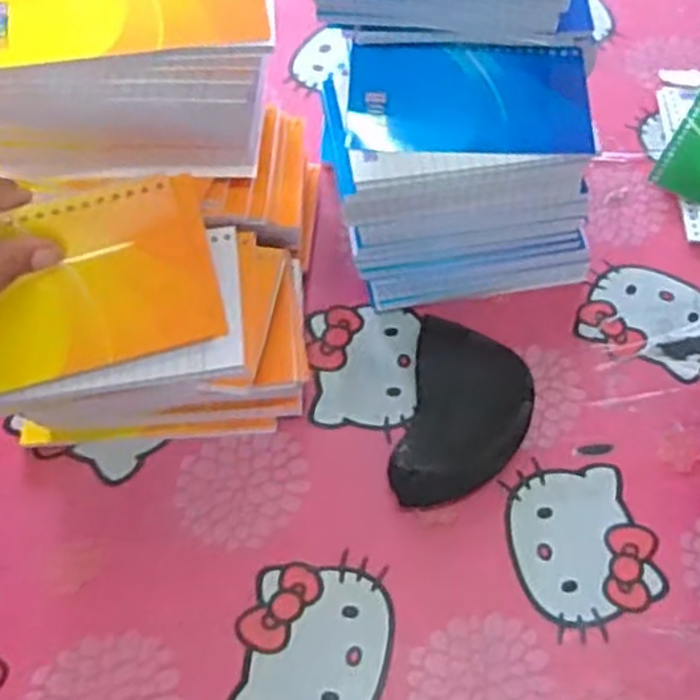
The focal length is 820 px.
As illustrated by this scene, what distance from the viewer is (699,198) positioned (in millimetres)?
506

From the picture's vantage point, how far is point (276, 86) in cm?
56.5

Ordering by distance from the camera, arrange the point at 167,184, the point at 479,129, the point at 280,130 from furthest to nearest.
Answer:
1. the point at 280,130
2. the point at 479,129
3. the point at 167,184

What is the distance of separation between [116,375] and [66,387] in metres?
0.02

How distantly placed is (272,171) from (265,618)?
0.23m

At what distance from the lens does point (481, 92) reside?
431 millimetres

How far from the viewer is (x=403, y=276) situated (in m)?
0.47

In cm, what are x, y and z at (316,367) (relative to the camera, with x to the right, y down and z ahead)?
(-1.7, 0.9, 47.5)

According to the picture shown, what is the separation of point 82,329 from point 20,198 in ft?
0.21

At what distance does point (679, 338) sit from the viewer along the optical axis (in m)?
0.47

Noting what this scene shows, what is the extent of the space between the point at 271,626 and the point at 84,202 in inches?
8.59

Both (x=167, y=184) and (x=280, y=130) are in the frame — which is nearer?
(x=167, y=184)

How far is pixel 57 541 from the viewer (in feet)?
1.45

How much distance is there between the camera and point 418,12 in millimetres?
429

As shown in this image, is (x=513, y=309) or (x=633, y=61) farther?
(x=633, y=61)

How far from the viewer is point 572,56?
17.30 inches

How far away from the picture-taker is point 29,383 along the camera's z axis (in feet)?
1.31

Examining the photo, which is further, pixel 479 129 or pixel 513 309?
pixel 513 309

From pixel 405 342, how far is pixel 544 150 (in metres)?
0.14

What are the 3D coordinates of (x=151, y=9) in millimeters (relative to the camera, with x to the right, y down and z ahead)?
(-86, -152, 366)

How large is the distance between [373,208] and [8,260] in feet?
0.56

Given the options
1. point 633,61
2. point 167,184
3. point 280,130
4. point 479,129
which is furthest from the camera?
point 633,61

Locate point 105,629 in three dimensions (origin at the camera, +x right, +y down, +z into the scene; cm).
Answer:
(-11.4, 13.2, 42.2)
